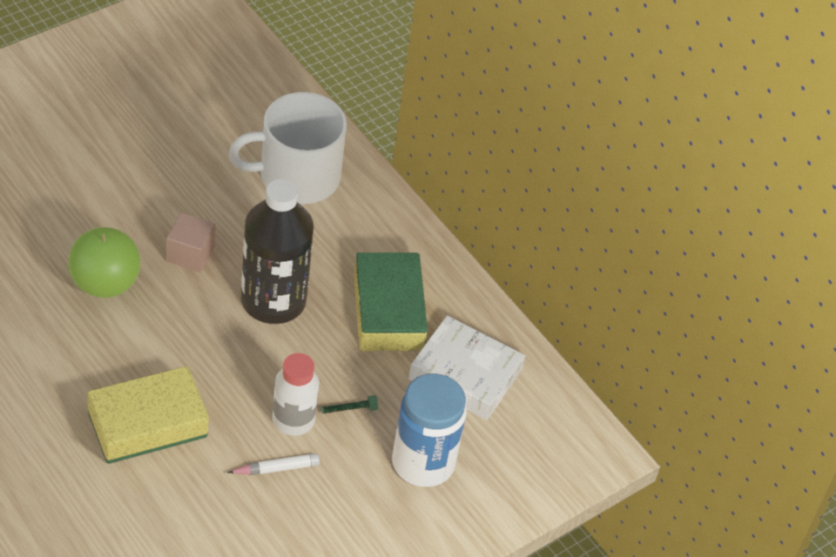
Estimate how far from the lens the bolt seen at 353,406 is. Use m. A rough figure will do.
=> 2.0 m.
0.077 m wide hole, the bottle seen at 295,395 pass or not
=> Yep.
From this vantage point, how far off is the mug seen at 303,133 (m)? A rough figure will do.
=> 2.2 m.
